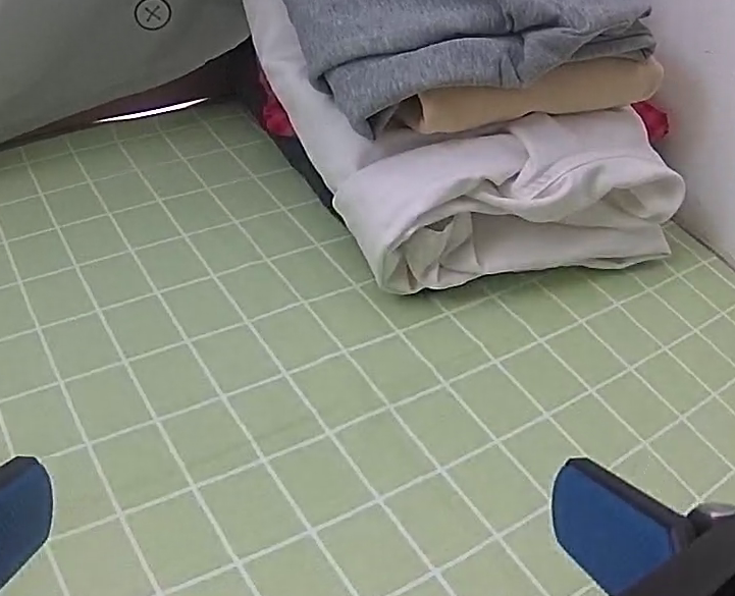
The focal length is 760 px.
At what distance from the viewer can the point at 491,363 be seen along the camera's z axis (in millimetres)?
455

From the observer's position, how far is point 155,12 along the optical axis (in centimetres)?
56.4

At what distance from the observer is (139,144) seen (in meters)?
0.599

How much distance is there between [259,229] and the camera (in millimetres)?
526

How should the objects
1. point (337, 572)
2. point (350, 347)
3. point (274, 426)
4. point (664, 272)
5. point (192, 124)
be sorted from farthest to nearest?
point (192, 124) > point (664, 272) > point (350, 347) > point (274, 426) > point (337, 572)

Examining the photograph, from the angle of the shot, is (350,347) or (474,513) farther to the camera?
(350,347)

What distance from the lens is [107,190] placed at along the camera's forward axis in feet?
1.789

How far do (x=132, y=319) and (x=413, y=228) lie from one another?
0.580 feet

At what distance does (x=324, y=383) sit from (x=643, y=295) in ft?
0.823

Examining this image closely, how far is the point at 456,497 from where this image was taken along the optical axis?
37.6 centimetres

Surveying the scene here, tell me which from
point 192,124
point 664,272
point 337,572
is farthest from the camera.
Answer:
point 192,124

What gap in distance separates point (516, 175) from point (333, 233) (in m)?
0.141

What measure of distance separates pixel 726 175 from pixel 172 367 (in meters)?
0.439

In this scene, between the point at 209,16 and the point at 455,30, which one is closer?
the point at 455,30

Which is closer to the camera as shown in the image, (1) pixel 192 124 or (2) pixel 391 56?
(2) pixel 391 56

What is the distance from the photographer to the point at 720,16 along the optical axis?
1.667ft

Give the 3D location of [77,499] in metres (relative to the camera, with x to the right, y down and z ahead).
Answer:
(-0.140, 0.100, 0.343)

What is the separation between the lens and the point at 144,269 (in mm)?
479

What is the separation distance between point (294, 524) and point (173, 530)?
5.7cm

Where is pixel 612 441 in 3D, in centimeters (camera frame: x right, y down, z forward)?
(14.1, 8.2, 41.7)

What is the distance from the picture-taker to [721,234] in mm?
573

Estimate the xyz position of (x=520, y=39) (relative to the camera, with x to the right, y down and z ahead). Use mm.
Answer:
(94, -154, 431)

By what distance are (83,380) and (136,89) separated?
0.299 m
